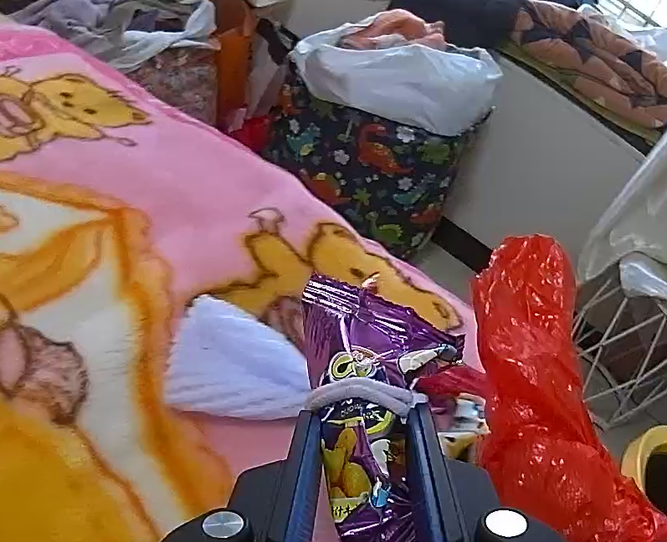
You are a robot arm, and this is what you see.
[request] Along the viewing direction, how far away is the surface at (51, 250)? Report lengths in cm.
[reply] 30.6
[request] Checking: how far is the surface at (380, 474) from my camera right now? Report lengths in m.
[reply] 0.103
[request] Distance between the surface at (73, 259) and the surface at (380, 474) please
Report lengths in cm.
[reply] 27.8
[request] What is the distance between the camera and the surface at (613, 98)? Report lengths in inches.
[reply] 50.2
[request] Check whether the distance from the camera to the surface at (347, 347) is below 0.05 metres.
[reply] no
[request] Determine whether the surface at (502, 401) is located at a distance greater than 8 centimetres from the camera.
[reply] yes
